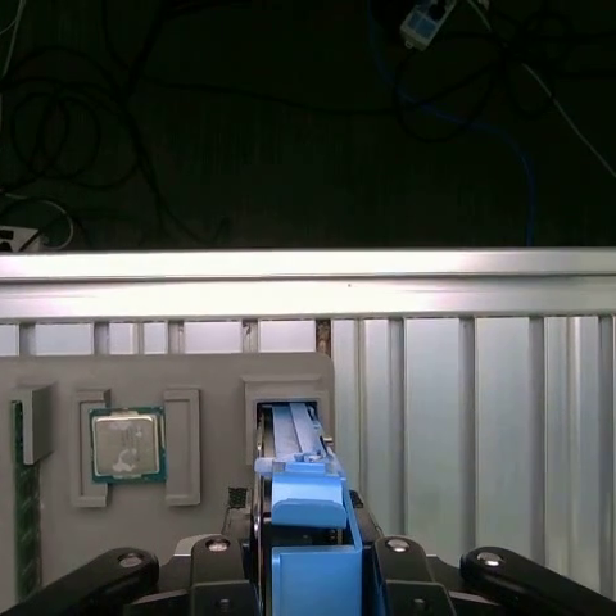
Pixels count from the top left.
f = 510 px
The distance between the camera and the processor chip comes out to 25 centimeters.
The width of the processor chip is 3 centimeters.
